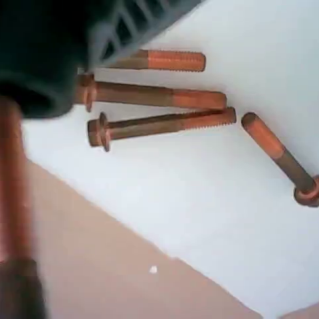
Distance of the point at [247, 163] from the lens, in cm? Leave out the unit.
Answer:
15.6
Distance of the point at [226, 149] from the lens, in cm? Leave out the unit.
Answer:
15.2
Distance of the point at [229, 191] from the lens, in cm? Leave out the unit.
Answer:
16.7
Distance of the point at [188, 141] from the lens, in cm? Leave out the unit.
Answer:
15.2
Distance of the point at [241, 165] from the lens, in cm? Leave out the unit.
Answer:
15.7
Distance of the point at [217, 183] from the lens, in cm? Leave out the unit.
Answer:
16.4
